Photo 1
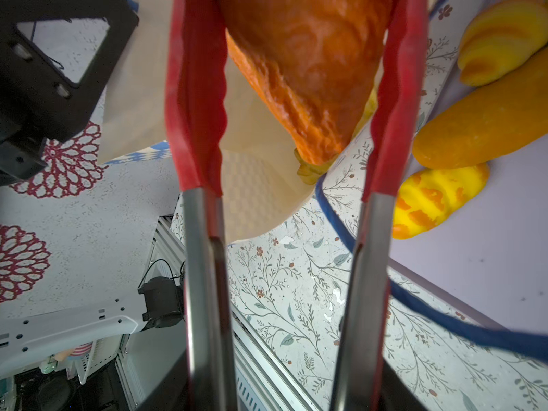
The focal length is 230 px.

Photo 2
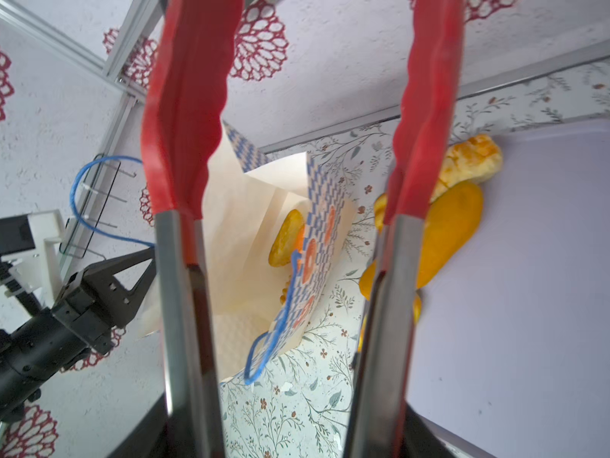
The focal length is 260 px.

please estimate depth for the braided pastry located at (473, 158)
about 365 mm
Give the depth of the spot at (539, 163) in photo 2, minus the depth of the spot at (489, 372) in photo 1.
108 mm
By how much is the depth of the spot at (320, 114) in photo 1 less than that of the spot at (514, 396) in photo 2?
212 mm
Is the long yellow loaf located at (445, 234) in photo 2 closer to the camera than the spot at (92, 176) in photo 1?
yep
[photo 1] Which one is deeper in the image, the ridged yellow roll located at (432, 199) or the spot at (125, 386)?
the spot at (125, 386)
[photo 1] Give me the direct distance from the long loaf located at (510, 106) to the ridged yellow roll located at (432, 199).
about 104 mm
